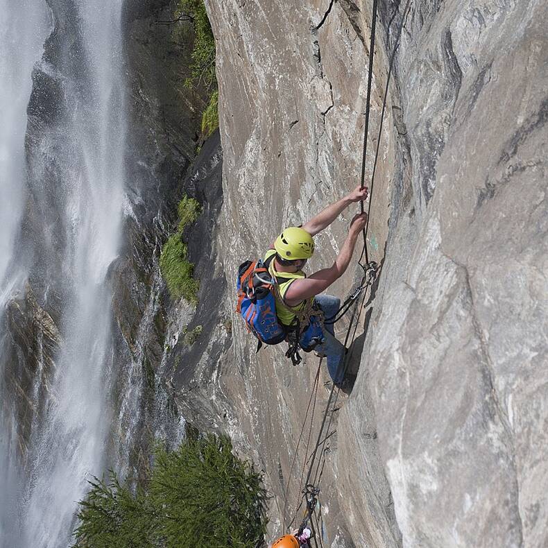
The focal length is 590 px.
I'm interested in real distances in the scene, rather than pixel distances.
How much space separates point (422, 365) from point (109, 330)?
12.2 meters

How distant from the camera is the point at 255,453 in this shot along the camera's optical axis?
10039mm

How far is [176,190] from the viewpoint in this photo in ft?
48.6

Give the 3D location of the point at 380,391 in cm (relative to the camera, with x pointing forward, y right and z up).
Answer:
(341, 61, -68)

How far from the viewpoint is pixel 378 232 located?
17.8 feet

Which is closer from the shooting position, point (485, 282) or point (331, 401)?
point (485, 282)

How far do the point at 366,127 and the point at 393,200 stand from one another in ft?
2.05

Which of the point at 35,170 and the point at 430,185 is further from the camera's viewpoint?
the point at 35,170

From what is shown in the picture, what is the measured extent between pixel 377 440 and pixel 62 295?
1306 cm

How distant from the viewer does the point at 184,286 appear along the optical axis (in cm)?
1285

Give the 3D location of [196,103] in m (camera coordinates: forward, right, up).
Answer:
(15.26, -1.99, 4.41)

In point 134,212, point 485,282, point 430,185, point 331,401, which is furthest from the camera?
point 134,212

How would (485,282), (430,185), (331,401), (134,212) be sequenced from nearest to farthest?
(485,282) < (430,185) < (331,401) < (134,212)

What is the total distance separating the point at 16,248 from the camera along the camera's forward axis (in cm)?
1659

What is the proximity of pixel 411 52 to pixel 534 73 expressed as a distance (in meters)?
1.72

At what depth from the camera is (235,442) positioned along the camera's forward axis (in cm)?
1086

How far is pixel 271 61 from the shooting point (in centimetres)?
779

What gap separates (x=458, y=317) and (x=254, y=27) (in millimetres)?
6388

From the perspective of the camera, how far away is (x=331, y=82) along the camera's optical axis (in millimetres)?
6188

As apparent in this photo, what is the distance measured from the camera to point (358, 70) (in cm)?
557

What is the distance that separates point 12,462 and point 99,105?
394 inches

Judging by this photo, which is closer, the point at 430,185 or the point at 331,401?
the point at 430,185

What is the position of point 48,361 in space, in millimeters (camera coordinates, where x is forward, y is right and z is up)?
(15391, -5872, -2282)
